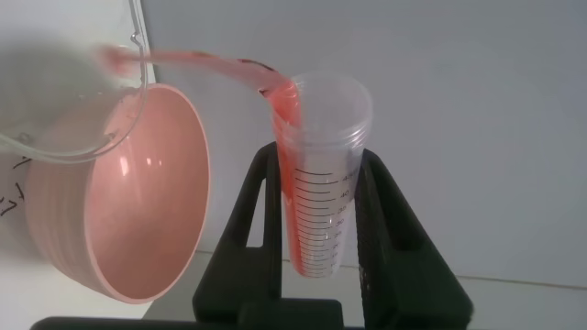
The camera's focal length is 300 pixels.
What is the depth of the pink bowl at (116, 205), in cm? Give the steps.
True span: about 13.6 cm
Edge pixels: (50, 259), (207, 156)
Span in pixels = sqrt((207 - 50)^2 + (259 - 156)^2) = 188 px
Distance from the camera = focal length * true span / span in pixels = 300 * 13.6 / 188 = 21.7 cm
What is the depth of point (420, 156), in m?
0.315
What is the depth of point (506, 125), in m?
0.292
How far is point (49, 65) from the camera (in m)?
0.194
